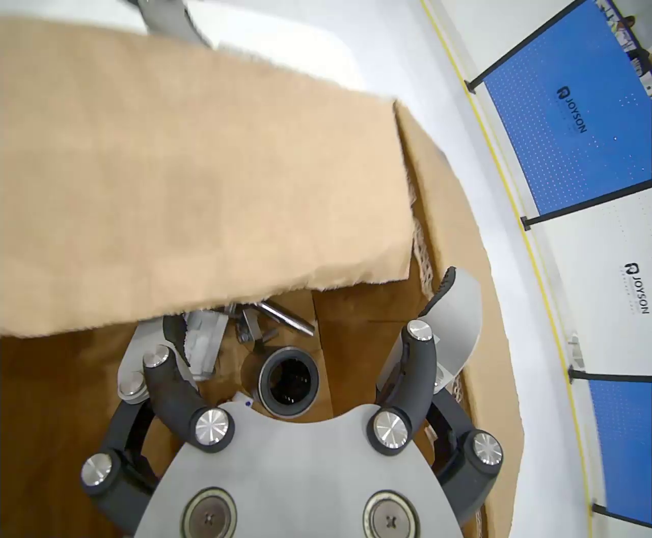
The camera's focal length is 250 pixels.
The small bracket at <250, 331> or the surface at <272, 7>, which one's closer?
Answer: The small bracket at <250, 331>
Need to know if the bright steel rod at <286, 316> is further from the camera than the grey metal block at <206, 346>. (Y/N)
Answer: Y
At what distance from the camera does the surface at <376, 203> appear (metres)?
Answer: Around 0.138 meters
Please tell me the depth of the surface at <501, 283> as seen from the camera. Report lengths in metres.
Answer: Around 1.699 meters
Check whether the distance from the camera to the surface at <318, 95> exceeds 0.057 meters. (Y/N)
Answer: Y
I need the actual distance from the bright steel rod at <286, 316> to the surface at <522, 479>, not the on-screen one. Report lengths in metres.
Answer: Around 2.272 meters
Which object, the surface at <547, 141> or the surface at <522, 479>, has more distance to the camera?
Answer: The surface at <547, 141>
